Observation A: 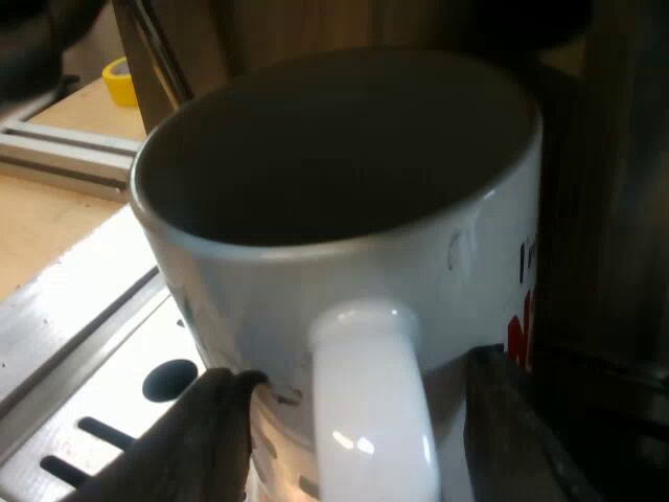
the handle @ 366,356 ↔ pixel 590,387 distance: 12.3 cm
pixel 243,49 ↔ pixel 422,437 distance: 14.4 cm
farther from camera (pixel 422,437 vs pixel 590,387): Pixel 590,387
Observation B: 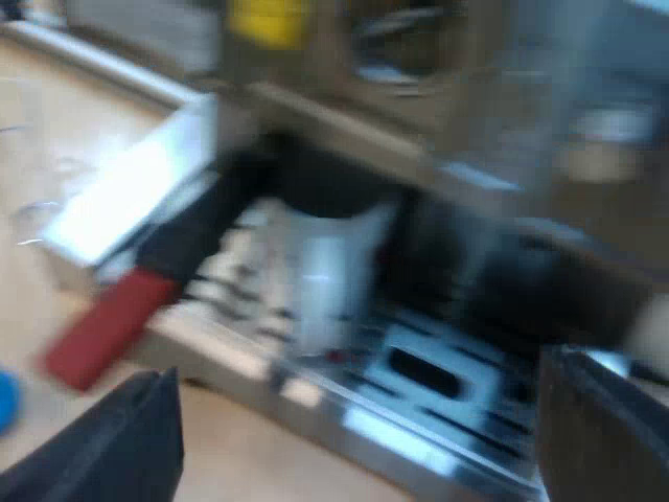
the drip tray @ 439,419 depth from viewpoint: 37.3 cm
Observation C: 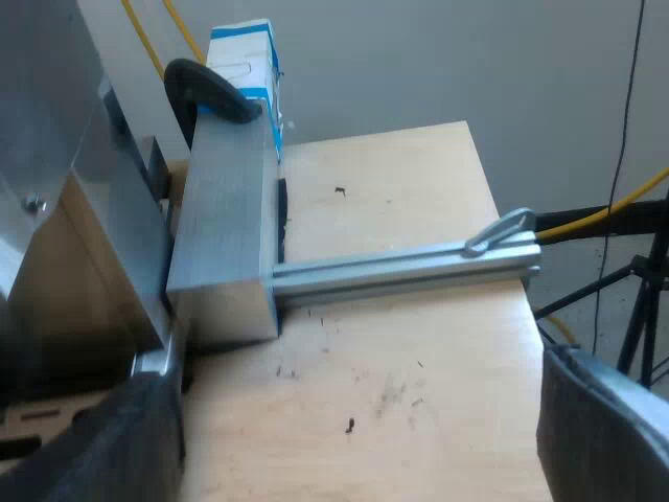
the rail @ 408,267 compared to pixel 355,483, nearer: Pixel 355,483
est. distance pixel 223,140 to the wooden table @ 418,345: 29.8 cm
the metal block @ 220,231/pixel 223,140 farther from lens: Pixel 223,140
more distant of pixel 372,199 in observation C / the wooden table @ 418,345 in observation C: Pixel 372,199 in observation C
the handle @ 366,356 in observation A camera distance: 8.9 cm
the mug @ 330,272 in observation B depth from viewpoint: 35.5 cm
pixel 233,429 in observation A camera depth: 11.3 cm
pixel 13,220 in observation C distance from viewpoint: 31.9 cm
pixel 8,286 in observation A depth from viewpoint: 37.4 cm
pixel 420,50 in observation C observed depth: 122.9 cm
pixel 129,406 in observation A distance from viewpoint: 21.2 cm
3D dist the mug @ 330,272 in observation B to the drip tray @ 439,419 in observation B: 10.8 cm
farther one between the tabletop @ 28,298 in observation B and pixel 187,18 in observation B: The tabletop @ 28,298 in observation B
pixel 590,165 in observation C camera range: 144.7 cm
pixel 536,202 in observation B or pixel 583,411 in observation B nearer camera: Pixel 583,411 in observation B
